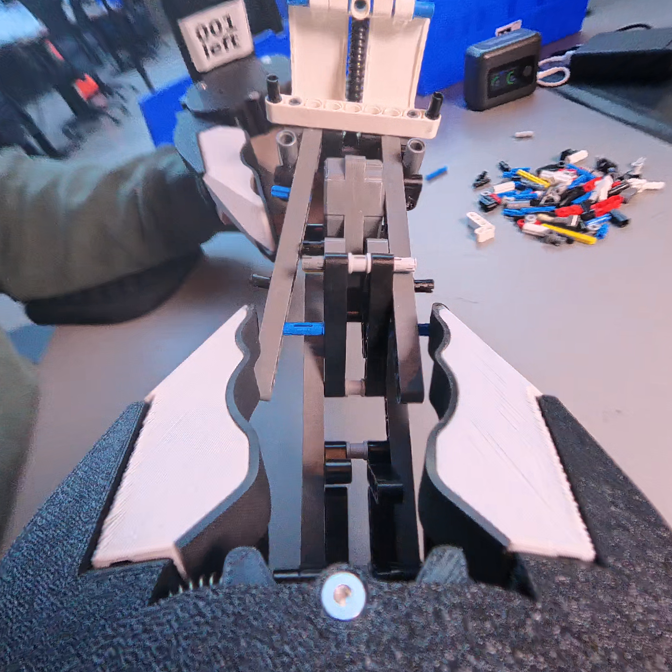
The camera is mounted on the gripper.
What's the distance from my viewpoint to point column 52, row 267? 34.6 centimetres.
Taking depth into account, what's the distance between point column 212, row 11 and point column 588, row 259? 27.5 centimetres.
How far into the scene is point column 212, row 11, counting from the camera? 22.3 centimetres.
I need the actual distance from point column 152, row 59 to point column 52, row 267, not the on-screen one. 577.7 centimetres.
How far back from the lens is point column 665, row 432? 17.4 centimetres.
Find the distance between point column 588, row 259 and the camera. 26.1 centimetres.
